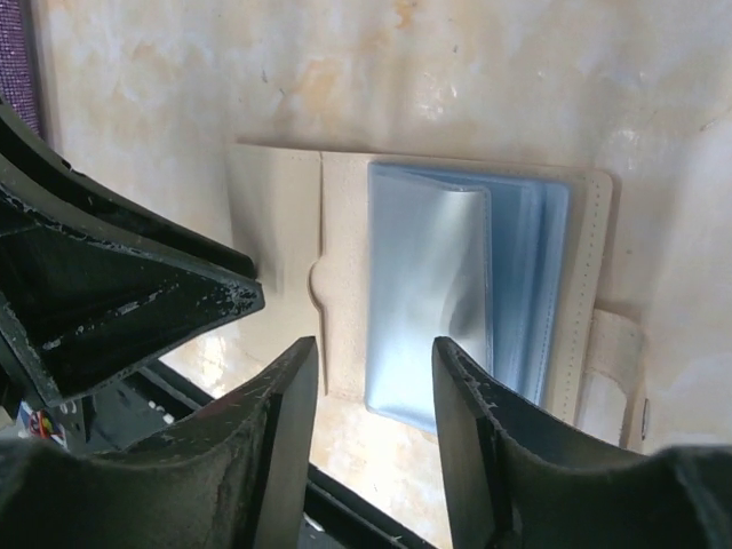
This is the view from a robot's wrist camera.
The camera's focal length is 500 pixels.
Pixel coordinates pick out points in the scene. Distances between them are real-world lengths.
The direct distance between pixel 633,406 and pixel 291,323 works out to 0.145 metres.
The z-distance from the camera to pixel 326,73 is 0.187 metres.
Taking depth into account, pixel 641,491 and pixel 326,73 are 0.181 metres apart.
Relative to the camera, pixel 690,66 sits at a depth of 0.120 metres.
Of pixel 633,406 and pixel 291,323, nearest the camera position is pixel 633,406.
